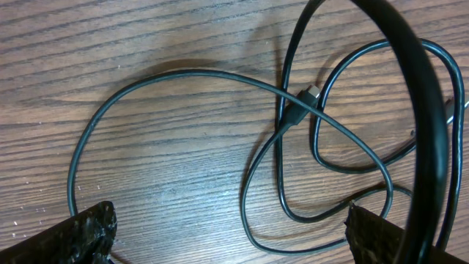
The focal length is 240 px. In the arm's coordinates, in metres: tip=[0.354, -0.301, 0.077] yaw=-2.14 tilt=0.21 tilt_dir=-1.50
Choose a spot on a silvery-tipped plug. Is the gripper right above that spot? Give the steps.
Silvery-tipped plug: at (309, 93)
Going straight down, the gripper lands at: (214, 141)
Error right in the image ~ 0.067 m
Error up in the image ~ 0.035 m
Image right, in the arm's axes = (cos(yaw), sin(yaw)) = (cos(-2.14), sin(-2.14)) = (-0.539, -0.842)
Image up, in the arm's axes = (-sin(yaw), cos(yaw)) = (0.842, -0.539)
Move = error right * image right + error up * image up = 0.067 * (-0.539, -0.842) + 0.035 * (0.842, -0.539) = (-0.007, -0.075) m
Goal = tip + move = (0.354, -0.301) + (-0.007, -0.075) = (0.347, -0.376) m
Distance to move = sqrt((-0.007)**2 + (-0.075)**2) = 0.075 m
Lined up (within 0.02 m)? 0.075 >= 0.02, so no
